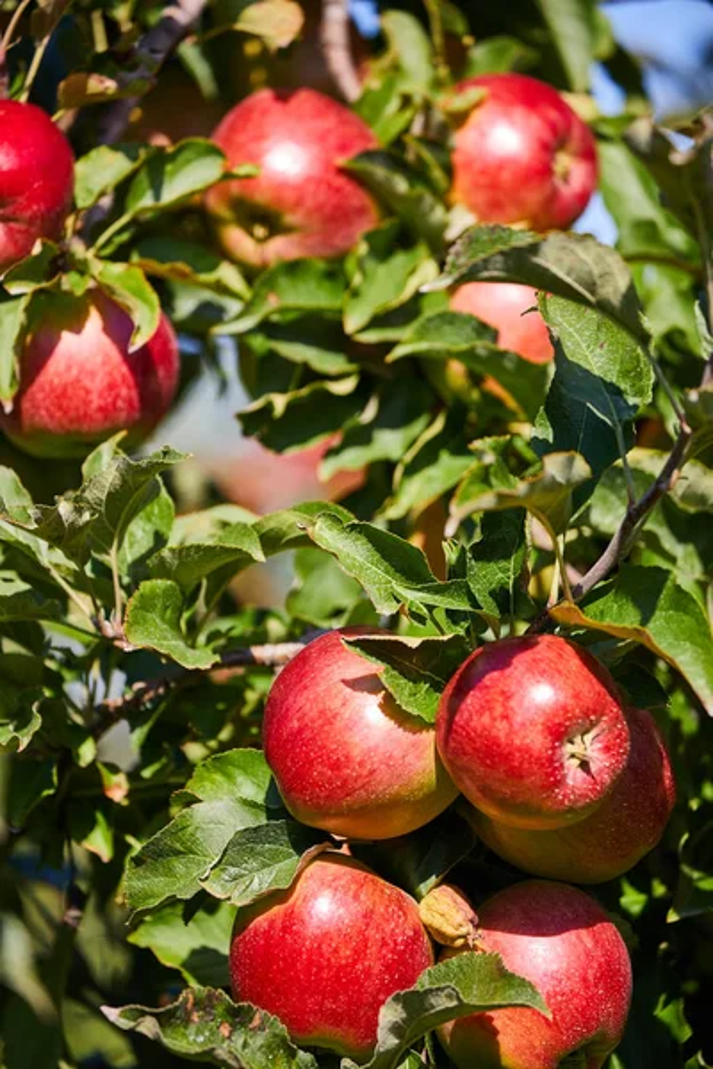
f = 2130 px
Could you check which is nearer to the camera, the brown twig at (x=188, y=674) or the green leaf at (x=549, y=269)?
green leaf

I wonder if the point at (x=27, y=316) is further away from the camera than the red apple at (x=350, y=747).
Yes

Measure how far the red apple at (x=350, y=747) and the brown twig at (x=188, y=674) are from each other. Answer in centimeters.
18.3

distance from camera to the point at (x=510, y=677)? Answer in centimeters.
74.0

